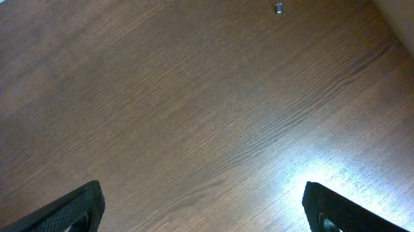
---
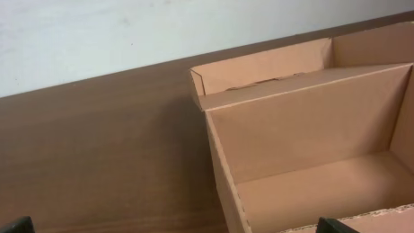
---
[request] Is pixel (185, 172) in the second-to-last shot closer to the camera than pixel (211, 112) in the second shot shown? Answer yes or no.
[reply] no
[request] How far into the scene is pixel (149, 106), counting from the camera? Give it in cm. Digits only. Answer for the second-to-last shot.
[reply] 32.1
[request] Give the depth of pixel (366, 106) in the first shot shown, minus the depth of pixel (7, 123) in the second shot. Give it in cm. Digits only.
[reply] -17.3
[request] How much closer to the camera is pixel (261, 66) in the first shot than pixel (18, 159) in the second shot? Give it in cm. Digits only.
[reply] 8.5
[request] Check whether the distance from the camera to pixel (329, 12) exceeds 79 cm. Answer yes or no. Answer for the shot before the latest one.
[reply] no
